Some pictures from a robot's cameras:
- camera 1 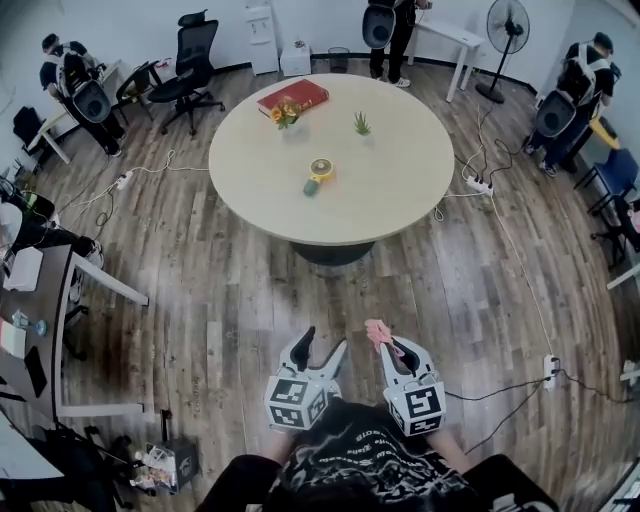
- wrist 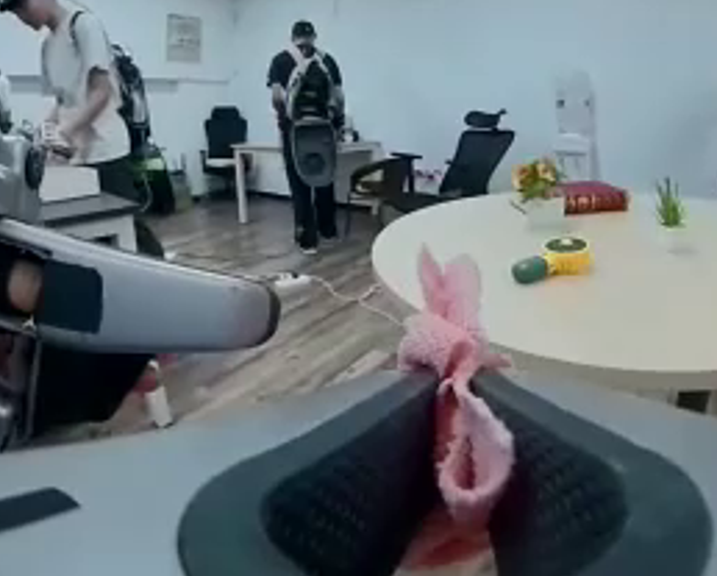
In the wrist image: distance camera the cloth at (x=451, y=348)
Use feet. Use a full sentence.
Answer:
From the lens, the cloth at (x=451, y=348) is about 0.4 feet away.
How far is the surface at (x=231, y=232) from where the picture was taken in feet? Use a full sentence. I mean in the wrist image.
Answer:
From where the picture was taken, the surface at (x=231, y=232) is about 12.8 feet away.
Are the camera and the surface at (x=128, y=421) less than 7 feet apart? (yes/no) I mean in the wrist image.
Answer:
Yes
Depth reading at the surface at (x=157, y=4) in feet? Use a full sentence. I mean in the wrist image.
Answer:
The depth of the surface at (x=157, y=4) is 13.4 feet.
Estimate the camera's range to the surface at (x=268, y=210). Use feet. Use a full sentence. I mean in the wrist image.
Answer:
The camera's distance to the surface at (x=268, y=210) comes out to 15.1 feet.
